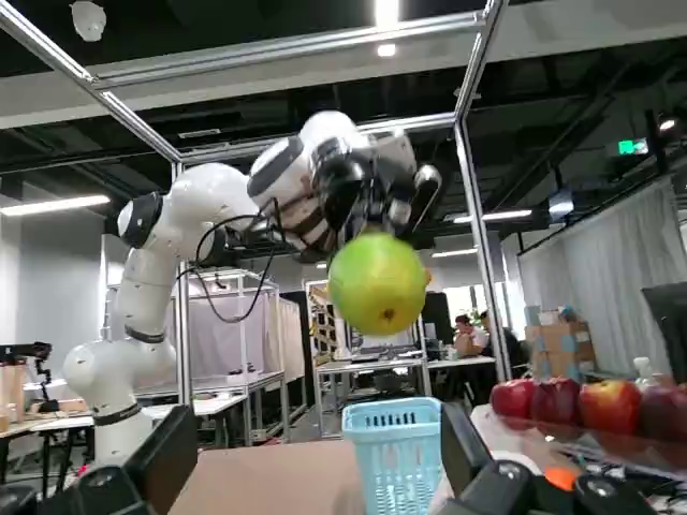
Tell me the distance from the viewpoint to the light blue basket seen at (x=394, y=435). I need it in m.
0.756 m
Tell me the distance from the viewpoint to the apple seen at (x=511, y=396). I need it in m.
0.627 m
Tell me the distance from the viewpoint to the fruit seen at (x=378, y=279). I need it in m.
0.320 m
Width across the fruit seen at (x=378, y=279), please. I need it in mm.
79 mm
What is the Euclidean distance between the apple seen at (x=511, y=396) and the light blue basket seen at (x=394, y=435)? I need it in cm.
23.6 cm
